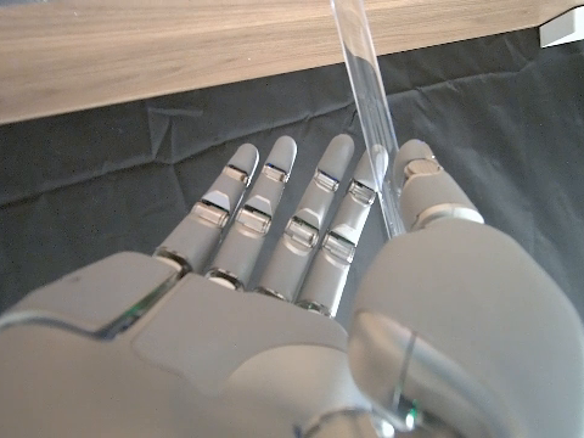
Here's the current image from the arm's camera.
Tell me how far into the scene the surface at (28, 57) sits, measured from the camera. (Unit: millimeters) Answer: Approx. 303 mm
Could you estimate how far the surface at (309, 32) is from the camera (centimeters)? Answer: Approx. 39.0 cm
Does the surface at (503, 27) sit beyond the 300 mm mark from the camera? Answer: Yep
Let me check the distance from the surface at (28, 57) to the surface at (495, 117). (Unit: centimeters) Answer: Approx. 80.2 cm
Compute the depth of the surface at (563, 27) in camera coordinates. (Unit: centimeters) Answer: Approx. 57.1 cm
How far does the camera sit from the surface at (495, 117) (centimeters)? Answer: Approx. 60.3 cm
